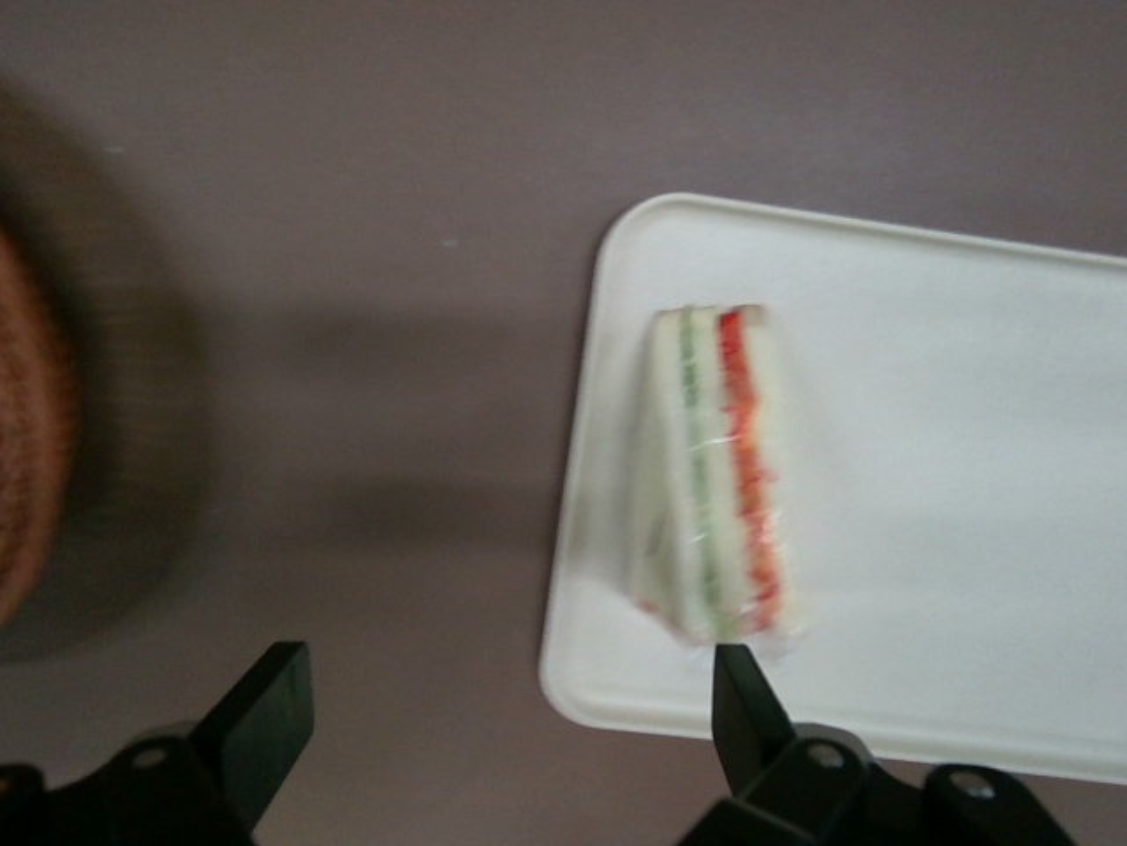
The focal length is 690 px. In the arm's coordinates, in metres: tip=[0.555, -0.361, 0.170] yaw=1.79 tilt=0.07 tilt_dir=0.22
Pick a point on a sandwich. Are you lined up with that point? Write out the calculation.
Sandwich: at (722, 467)
Where the gripper would land: (540, 456)
Offset right in the picture ≈ 0.075 m
Offset up in the picture ≈ 0.010 m
Picture right, in the arm's axes = (cos(yaw), sin(yaw)) = (cos(1.79), sin(1.79)) = (-0.217, 0.976)
Picture up, in the arm's axes = (-sin(yaw), cos(yaw)) = (-0.976, -0.217)
Move = offset right * picture right + offset up * picture up = 0.075 * (-0.217, 0.976) + 0.010 * (-0.976, -0.217) = (-0.026, 0.071) m
Target = tip + move = (0.555, -0.361) + (-0.026, 0.071) = (0.529, -0.290) m
Distance to move = sqrt((-0.026)^2 + 0.071^2) = 0.076 m
Lined up (within 0.02 m)? 0.076 >= 0.02, so no
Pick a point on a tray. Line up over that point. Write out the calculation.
Tray: at (951, 529)
Where the gripper would land: (540, 456)
Offset right in the picture ≈ 0.206 m
Offset up in the picture ≈ -0.042 m
Picture right, in the arm's axes = (cos(yaw), sin(yaw)) = (cos(1.79), sin(1.79)) = (-0.217, 0.976)
Picture up, in the arm's axes = (-sin(yaw), cos(yaw)) = (-0.976, -0.217)
Move = offset right * picture right + offset up * picture up = 0.206 * (-0.217, 0.976) + (-0.042) * (-0.976, -0.217) = (-0.004, 0.210) m
Target = tip + move = (0.555, -0.361) + (-0.004, 0.210) = (0.551, -0.151) m
Distance to move = sqrt((-0.004)^2 + 0.210^2) = 0.210 m
Lined up before moving (within 0.02 m)? 0.210 >= 0.02, so no
